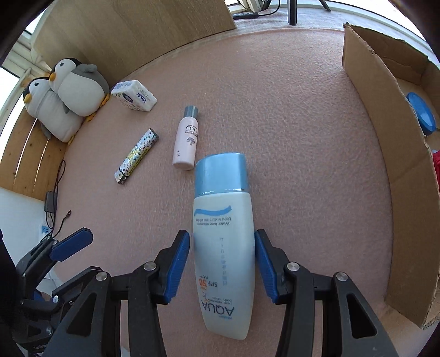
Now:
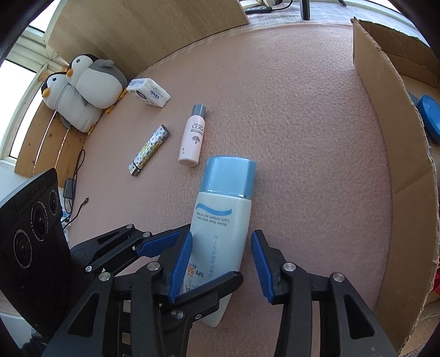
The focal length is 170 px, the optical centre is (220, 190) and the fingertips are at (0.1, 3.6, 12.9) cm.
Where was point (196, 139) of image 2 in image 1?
[191, 140]
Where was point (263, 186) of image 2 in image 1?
[266, 186]
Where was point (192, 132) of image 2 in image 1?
[186, 134]
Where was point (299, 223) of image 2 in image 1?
[307, 219]
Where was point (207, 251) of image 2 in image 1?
[215, 257]
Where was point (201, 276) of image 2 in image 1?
[215, 286]
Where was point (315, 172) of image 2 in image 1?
[317, 169]
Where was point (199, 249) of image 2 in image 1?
[207, 256]
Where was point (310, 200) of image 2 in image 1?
[315, 196]
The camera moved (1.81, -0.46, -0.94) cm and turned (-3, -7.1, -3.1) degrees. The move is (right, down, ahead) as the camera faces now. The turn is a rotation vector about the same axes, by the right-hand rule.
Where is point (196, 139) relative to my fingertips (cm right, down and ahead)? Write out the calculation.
In image 1: (191, 140)
Lens distortion: small
Corrected for the turn = (191, 140) rotated by (3, 7.1, 3.1) degrees = (215, 130)
Parallax in x = 215 - 196 = 19 px
Pixels from centre = 215 - 220 = -5 px
Depth = (focal length * move right - pixels from centre * move ahead) / parallax = (170 * 1.81 - (-5) * (-0.94)) / 19 = (307.7 - 4.7) / 19 = 303 / 19 = 15.9 cm
Right of the camera ~ -2.4 cm
Down from the camera ~ -5.0 cm
From the fingertips = (right, down, depth) - fingertips = (-2.4, -5.0, 15.9) - (0.1, 3.6, 12.9) = (-2.5, -8.6, 3.0) cm
Between the fingers? no
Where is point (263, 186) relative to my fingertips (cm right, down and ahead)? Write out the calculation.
In image 1: (266, 186)
Lens distortion: small
Corrected for the turn = (266, 186) rotated by (3, 7.1, 3.1) degrees = (290, 180)
Parallax in x = 290 - 263 = 27 px
Pixels from centre = 290 - 220 = 70 px
Depth = (focal length * move right - pixels from centre * move ahead) / parallax = (170 * 1.81 - 70 * (-0.94)) / 27 = (307.7 - (-65.8)) / 27 = 373.5 / 27 = 13.8 cm
Right of the camera = (x - centre x) * depth / focal length = (263 - 220) * 13.8 / 170 = 3.5 cm
Down from the camera = (y - centre y) * depth / focal length = (186 - 190) * 13.8 / 170 = -0.3 cm
From the fingertips = (right, down, depth) - fingertips = (3.5, -0.3, 13.8) - (0.1, 3.6, 12.9) = (3.4, -3.9, 0.9) cm
Between the fingers? no
